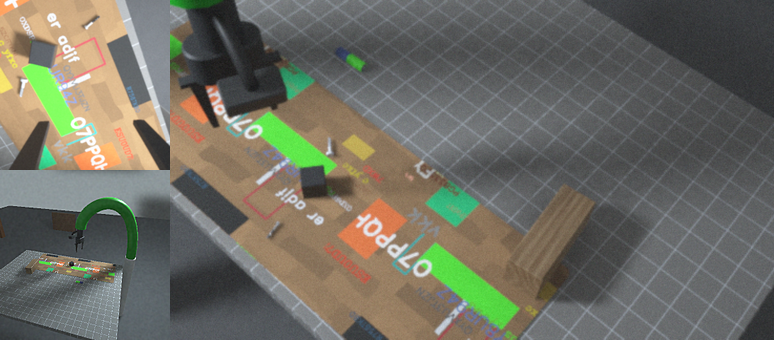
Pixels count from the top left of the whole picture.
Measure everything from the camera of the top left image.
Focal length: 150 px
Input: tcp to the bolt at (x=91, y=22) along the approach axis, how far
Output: Looks like 12.5 cm.
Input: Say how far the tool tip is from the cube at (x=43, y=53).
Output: 11.6 cm.
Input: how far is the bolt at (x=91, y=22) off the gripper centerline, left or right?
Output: I'd say 1.0 cm right.
